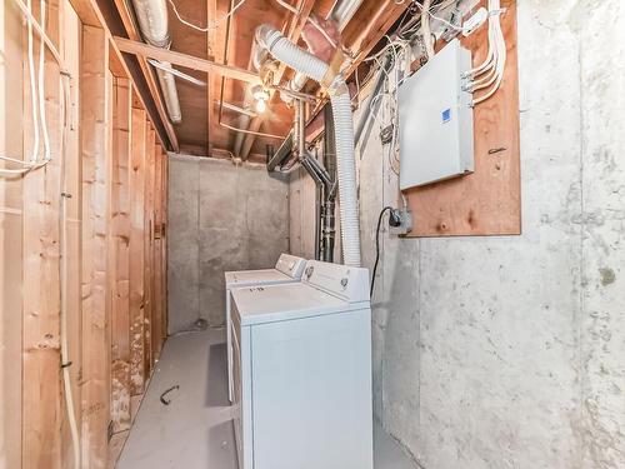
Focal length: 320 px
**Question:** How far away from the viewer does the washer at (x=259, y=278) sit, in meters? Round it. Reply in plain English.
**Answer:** Maybe 2.1 m.

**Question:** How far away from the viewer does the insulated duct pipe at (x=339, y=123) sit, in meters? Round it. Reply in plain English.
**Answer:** Maybe 1.6 m.

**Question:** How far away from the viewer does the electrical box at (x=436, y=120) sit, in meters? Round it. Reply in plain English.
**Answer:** Maybe 1.3 m.

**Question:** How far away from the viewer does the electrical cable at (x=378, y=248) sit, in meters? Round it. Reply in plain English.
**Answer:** Maybe 1.8 m.

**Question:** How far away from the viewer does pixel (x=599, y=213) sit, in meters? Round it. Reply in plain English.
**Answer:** Maybe 1.0 m.

